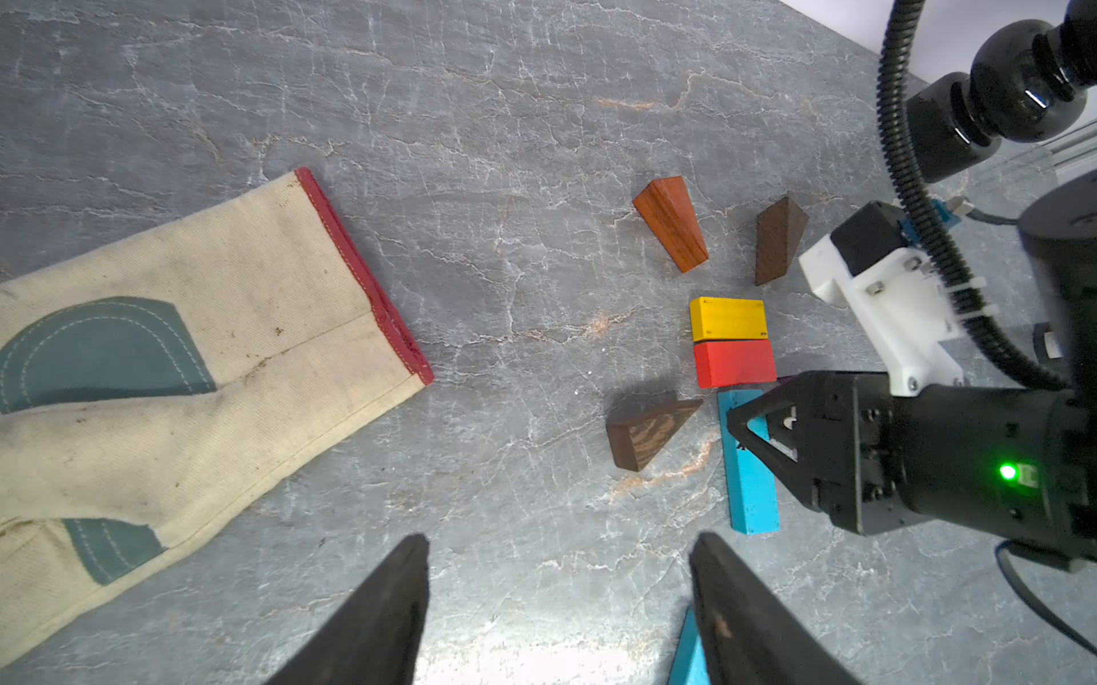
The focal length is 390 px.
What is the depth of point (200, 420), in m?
0.17
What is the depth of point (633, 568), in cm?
24.2
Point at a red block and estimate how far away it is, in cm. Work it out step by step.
Position in the image: (733, 362)
Edges: (733, 341), (737, 384)
Apparent size = √((737 - 733)² + (384 - 341)²) = 43 px
True size ≈ 3.0 cm
Distance from the camera = focal length · true size / apparent size = 390 · 3.0 / 43 = 27.2 cm
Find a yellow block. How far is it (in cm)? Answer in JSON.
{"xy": [725, 319], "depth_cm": 28.2}
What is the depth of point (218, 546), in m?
0.18
